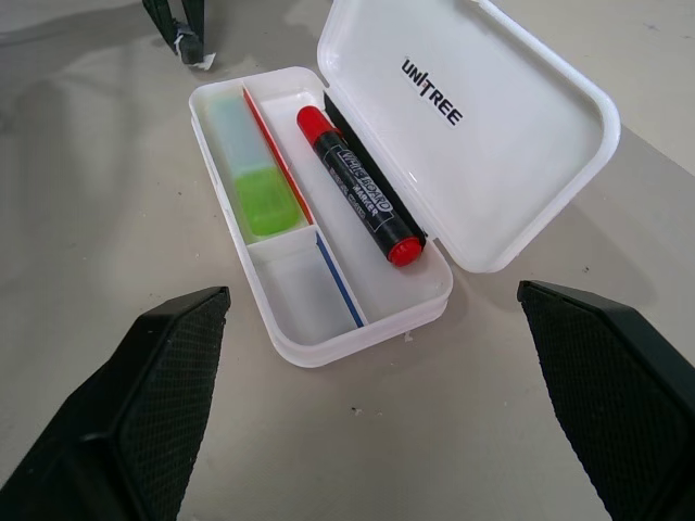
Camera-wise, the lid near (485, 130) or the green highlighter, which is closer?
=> lid
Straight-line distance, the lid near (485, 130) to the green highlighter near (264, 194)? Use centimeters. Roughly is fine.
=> 11
